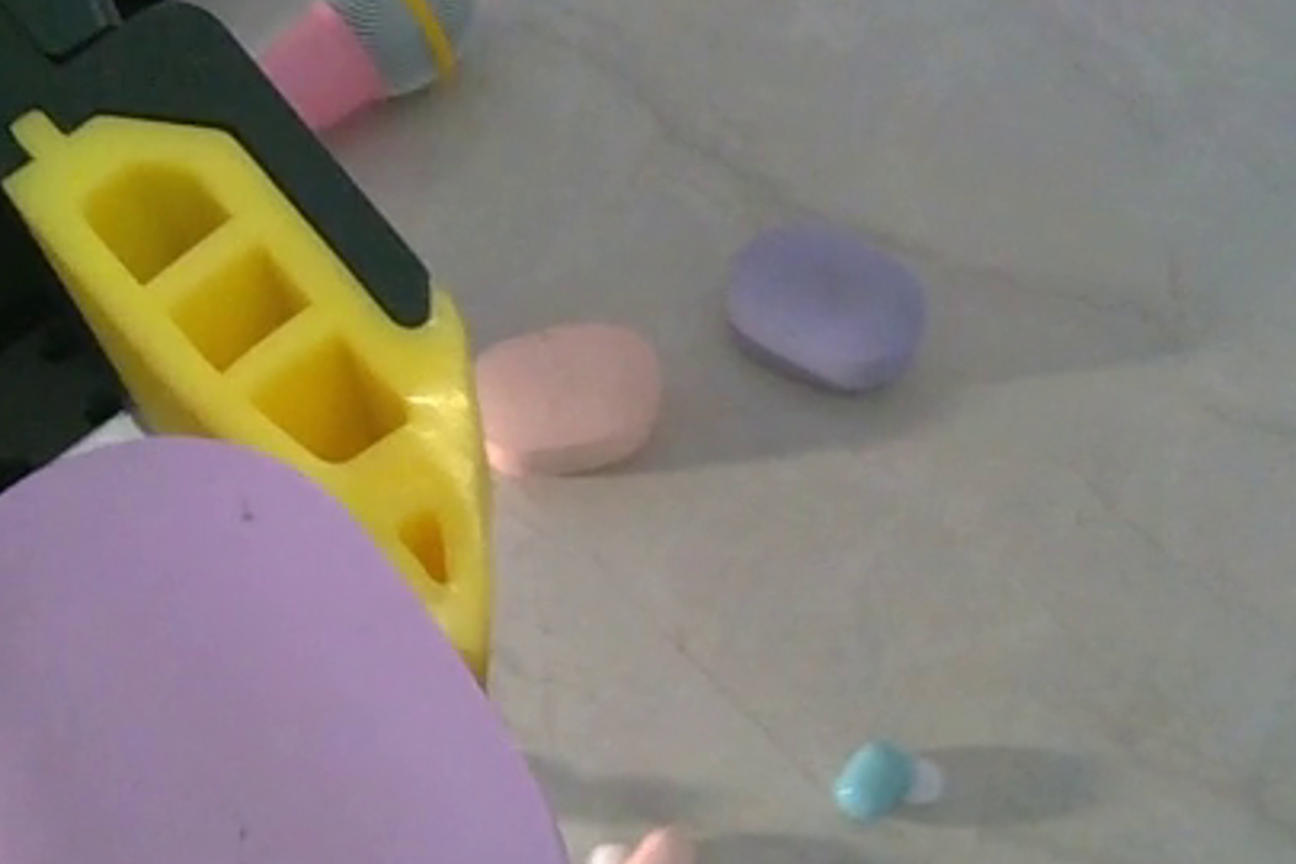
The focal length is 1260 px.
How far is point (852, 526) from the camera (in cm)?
36.8
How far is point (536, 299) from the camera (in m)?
0.411
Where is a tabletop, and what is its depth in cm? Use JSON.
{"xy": [1169, 209], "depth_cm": 40.1}
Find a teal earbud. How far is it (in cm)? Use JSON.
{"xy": [878, 776], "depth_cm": 32.5}
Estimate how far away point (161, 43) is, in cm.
11.8
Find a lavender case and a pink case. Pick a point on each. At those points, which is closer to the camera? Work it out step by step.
Lavender case: at (225, 833), depth: about 8.4 cm
Pink case: at (564, 395), depth: about 36.7 cm
Compare the depths: 8.4 < 36.7
Closer to the camera: lavender case
